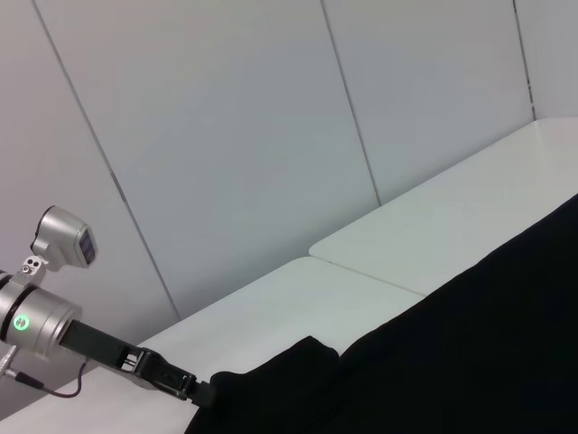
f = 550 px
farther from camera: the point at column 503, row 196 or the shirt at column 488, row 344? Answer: the point at column 503, row 196
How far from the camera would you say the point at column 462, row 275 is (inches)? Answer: 24.6 in
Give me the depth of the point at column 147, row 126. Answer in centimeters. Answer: 76.6 cm
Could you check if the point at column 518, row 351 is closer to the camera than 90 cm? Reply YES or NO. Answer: YES
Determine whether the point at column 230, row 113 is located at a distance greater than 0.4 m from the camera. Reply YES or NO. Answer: YES
